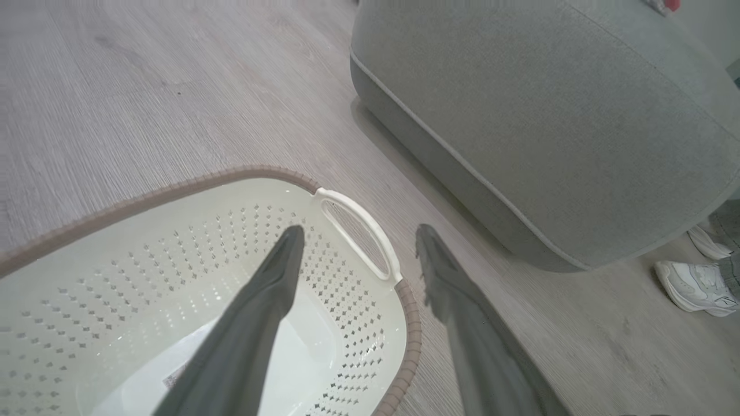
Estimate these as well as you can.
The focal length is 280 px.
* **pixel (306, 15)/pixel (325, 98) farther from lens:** pixel (306, 15)
